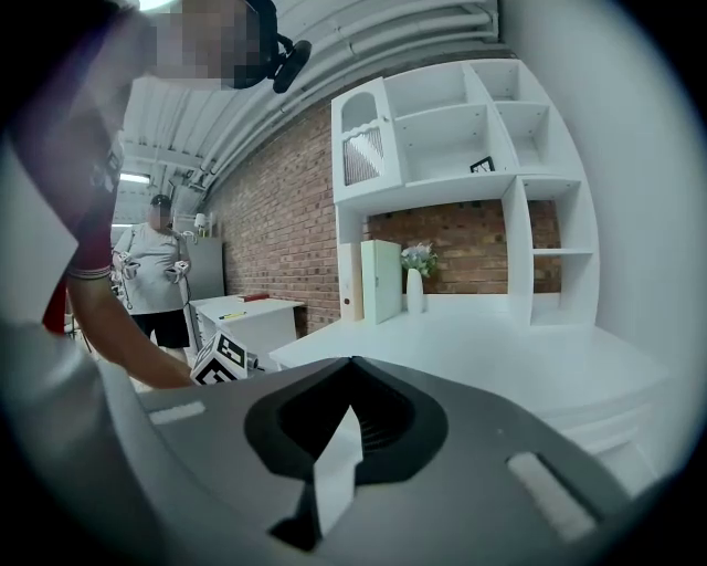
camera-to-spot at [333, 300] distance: 112.8 cm
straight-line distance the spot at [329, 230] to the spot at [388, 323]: 74.5 cm
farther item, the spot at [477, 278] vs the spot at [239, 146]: The spot at [239, 146]
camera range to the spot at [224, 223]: 200.1 cm
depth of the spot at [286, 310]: 110.4 cm
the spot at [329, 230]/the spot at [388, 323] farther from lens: The spot at [329, 230]
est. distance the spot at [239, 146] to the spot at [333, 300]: 212.8 cm
